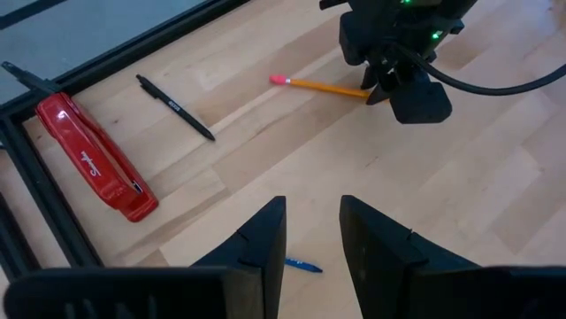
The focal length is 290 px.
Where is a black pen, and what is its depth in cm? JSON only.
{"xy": [174, 106], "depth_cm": 38.9}
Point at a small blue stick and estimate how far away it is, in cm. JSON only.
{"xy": [301, 265], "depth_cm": 34.6}
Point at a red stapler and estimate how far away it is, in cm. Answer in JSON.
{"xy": [92, 159], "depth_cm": 30.7}
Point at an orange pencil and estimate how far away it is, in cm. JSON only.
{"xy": [327, 87], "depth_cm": 41.7}
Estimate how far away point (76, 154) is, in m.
0.309
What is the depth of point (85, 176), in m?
0.302
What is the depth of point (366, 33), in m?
0.294
